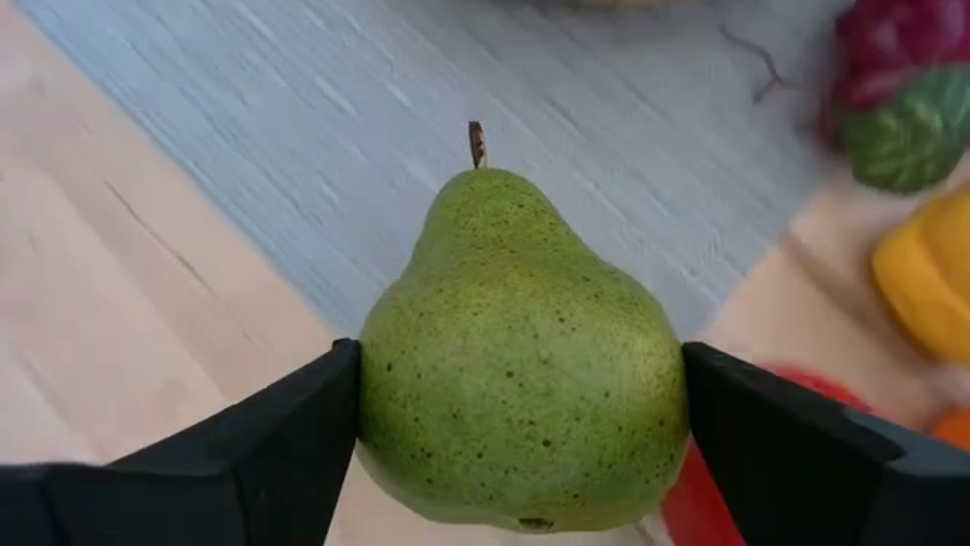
Suppose a fan blew on the yellow pepper @ (920, 258) from the side that faces the centre of the picture. Which way would it get pushed, left or right?
Answer:
right
If this photo were turned upside down, would the green pear show up to the right or left of the yellow pepper @ (920, 258)?
Answer:
right
Rebuilding this photo as paper cutout layers, should the green pear be placed in front of the yellow pepper @ (920, 258)?
Answer:
yes
Leaving out the nearer of the yellow pepper @ (920, 258) and the green pear to the camera, is the yellow pepper @ (920, 258) the one left?
Answer:
yes
